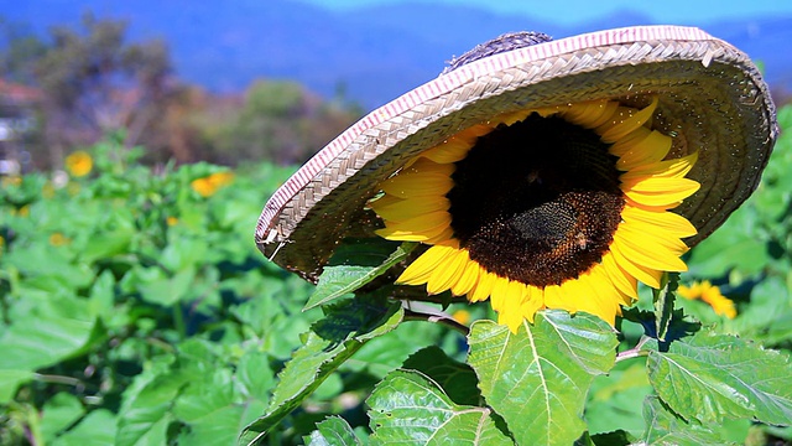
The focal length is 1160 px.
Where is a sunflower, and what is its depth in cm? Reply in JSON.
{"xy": [545, 211], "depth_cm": 83.3}
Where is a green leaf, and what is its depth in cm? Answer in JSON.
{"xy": [357, 268], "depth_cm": 84.4}
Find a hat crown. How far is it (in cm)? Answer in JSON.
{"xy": [498, 47], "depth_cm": 81.9}
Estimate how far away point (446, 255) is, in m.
0.854
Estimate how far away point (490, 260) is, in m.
0.853
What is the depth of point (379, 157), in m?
0.765
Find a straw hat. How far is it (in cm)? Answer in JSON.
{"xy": [522, 82], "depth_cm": 73.3}
